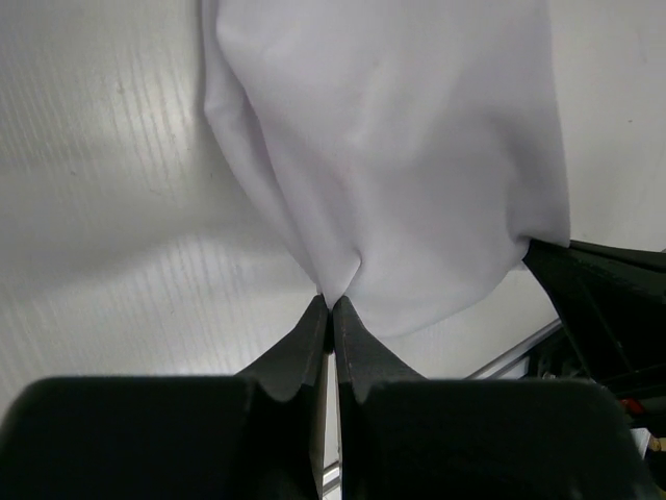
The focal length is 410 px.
the surface at (66, 394) distance from viewpoint: 3.2 centimeters
distance camera to the surface at (330, 90): 18.8 centimeters
the surface at (159, 235) observed depth: 17.6 centimeters
